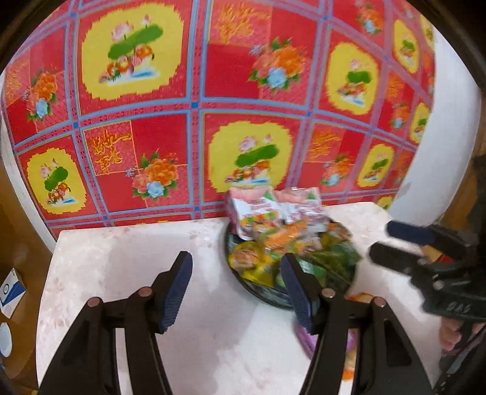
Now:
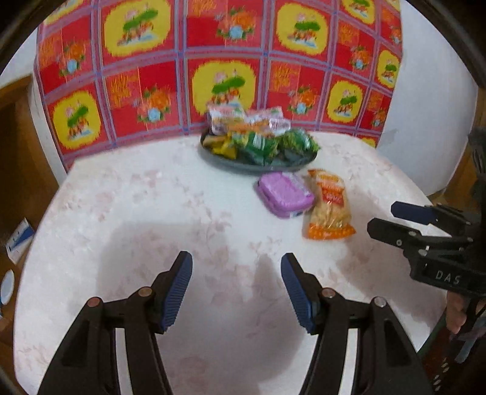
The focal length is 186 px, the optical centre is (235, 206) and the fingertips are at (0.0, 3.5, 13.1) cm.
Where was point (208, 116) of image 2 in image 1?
[230, 202]
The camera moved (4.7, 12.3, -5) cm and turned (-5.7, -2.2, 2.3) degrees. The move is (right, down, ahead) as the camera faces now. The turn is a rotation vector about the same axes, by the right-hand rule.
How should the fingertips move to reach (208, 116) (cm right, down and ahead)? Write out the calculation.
In image 1: (230, 202)
Lens distortion: too large to triangulate
Depth ~ 26.3 cm
Right of the camera ~ -4.2 cm
Down from the camera ~ -14.1 cm
From the fingertips = (right, down, depth) - fingertips = (-4.2, -14.1, 26.3) - (0.0, 3.5, 13.1) = (-4.2, -17.6, 13.2) cm
Between the fingers? no
